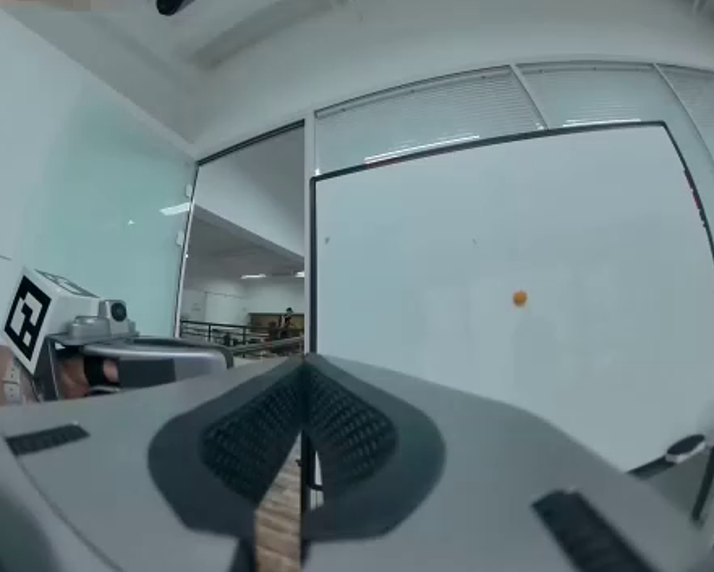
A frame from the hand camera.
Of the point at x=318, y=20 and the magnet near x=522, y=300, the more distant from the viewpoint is the point at x=318, y=20.
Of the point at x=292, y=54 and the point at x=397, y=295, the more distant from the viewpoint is the point at x=292, y=54.
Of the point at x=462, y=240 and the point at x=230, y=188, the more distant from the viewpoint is the point at x=230, y=188.
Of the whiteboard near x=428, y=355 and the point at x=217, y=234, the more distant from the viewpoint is the point at x=217, y=234.
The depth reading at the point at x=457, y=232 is 0.590 meters.
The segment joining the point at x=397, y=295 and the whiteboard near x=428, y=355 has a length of 0.157 meters.
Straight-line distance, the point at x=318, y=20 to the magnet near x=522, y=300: 2.308 meters.
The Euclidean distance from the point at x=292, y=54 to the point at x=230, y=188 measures 1.148 meters.
